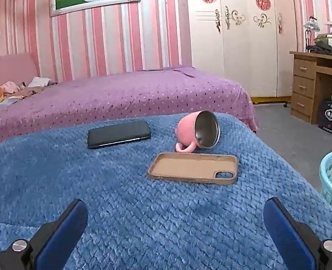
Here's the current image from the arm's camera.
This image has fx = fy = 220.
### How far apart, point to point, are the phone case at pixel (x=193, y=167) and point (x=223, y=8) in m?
About 2.52m

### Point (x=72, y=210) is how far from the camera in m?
About 0.09m

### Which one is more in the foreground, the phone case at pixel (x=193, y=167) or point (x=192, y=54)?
The phone case at pixel (x=193, y=167)

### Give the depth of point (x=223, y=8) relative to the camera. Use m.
About 2.22m

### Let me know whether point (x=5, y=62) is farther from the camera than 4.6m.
Nope

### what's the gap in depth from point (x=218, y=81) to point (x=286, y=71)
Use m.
About 1.23m

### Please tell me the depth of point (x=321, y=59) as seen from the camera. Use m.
About 1.59m

